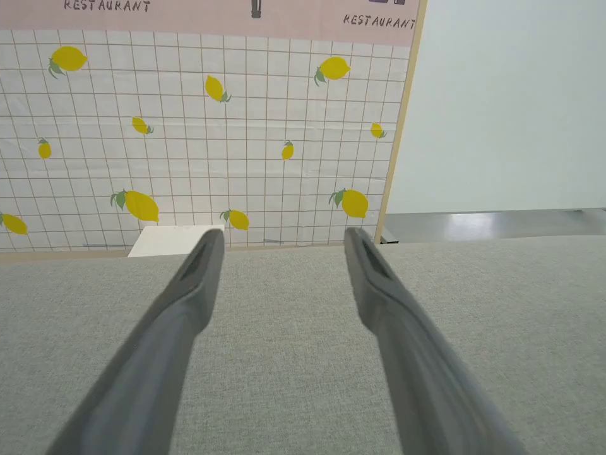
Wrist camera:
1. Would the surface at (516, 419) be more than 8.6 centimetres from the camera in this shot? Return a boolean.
True
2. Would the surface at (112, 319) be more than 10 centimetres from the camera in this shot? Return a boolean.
True
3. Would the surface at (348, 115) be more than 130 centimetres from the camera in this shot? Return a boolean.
False
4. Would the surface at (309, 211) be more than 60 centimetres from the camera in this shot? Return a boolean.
True
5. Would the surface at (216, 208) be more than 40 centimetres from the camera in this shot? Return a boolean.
True
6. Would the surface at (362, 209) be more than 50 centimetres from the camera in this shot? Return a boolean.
True
